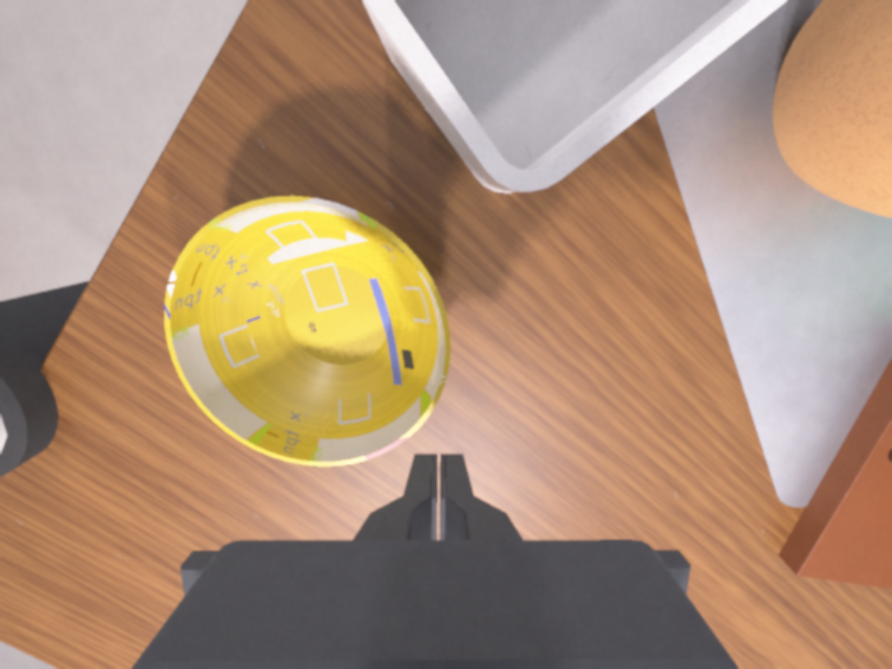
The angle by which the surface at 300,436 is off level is 66 degrees.
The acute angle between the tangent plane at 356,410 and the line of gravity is 40 degrees.
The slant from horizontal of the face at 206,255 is 71 degrees.
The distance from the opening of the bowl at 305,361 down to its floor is 4.1cm.
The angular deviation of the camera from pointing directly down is 19 degrees.
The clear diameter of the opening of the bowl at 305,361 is 10.9cm.
